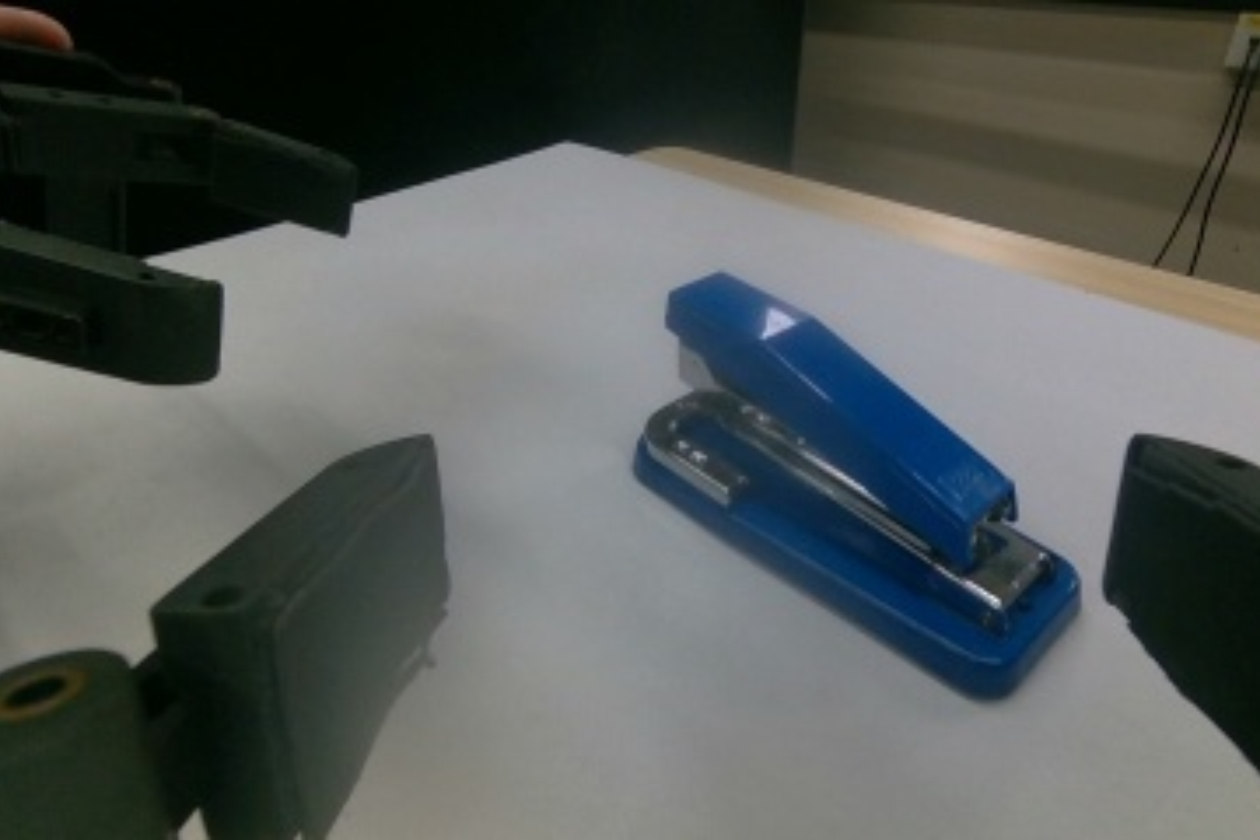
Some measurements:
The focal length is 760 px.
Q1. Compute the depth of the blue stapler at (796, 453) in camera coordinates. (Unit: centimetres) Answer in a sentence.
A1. The blue stapler at (796, 453) is at a depth of 21.5 centimetres.

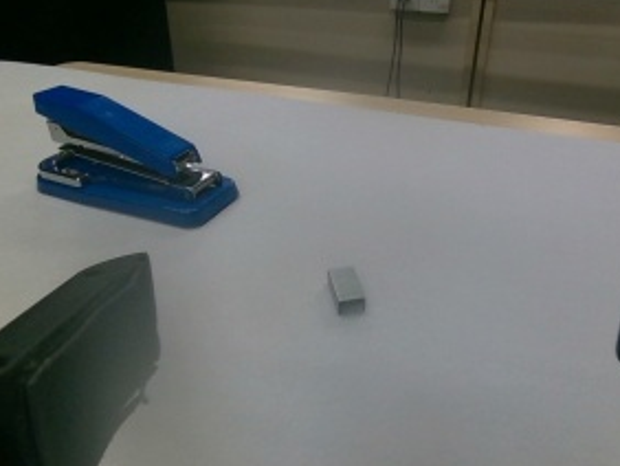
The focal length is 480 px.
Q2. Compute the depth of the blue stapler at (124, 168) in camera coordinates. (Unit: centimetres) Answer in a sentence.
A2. The blue stapler at (124, 168) is at a depth of 29.1 centimetres.

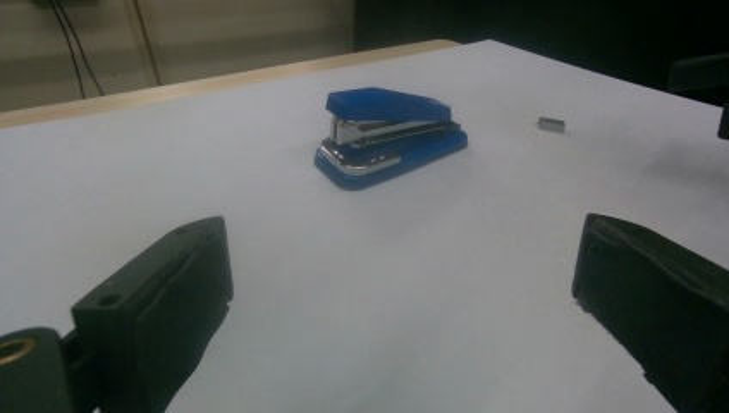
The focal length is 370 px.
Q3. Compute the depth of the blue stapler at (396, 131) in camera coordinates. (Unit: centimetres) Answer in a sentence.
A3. The blue stapler at (396, 131) is at a depth of 29.2 centimetres.

